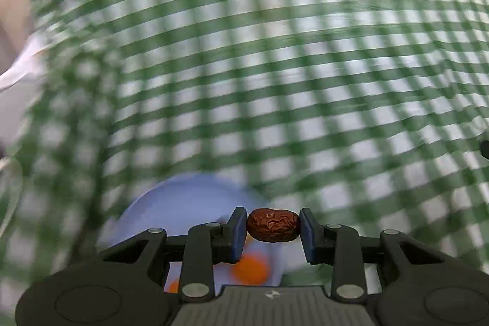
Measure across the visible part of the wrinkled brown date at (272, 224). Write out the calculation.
Actual size ≈ 1.8 cm
Edges: (271, 242), (274, 209)
Size in the image = √((274 − 271)² + (242 − 209)²) = 33 px
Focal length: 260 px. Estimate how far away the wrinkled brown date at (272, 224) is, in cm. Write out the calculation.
Depth = focal length × actual size ÷ size in the image = 260 × 1.8 ÷ 33 = 14.2 cm
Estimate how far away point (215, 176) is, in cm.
30.8
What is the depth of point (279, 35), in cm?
47.6
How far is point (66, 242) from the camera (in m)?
0.215
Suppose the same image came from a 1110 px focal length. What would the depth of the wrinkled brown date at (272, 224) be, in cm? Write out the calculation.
Depth = focal length × actual size ÷ size in the image = 1110 × 1.8 ÷ 33 = 60.5 cm
